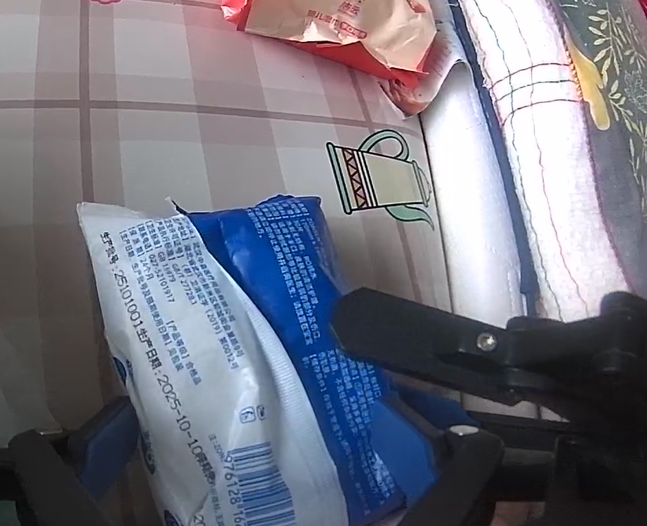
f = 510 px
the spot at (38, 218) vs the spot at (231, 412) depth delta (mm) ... 28
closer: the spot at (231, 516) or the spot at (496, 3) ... spot at (231, 516)
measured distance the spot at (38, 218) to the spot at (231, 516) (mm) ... 131
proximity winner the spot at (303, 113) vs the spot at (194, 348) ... spot at (194, 348)
